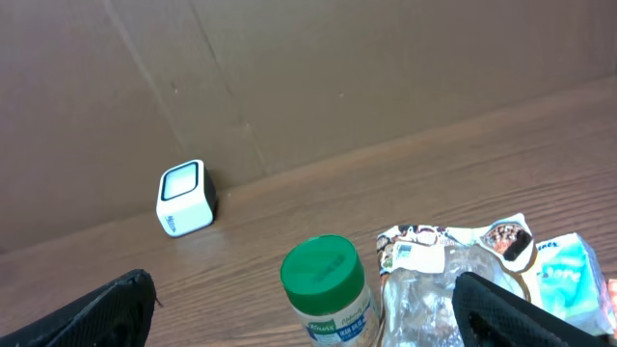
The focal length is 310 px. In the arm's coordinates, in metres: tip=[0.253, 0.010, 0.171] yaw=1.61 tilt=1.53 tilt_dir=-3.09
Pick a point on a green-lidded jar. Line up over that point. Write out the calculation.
Green-lidded jar: pixel (322, 270)
Spot straight below the gripper: below the picture
Gap right in the picture ≈ -0.022 m
Gap up in the picture ≈ 0.112 m
Picture right, in the arm's axes = (cos(yaw), sin(yaw)) = (cos(1.61), sin(1.61)) = (-0.039, 0.999)
Picture up, in the arm's axes = (-sin(yaw), cos(yaw)) = (-0.999, -0.039)
Move = gap right × picture right + gap up × picture up = -0.022 × (-0.039, 0.999) + 0.112 × (-0.999, -0.039) = (-0.111, -0.026) m
Goal = tip + move = (0.253, 0.010) + (-0.111, -0.026) = (0.142, -0.016) m
Length of the move = √((-0.111)² + (-0.026)²) = 0.114 m
Already lined up (within 0.02 m)? 0.114 ≥ 0.02, so no
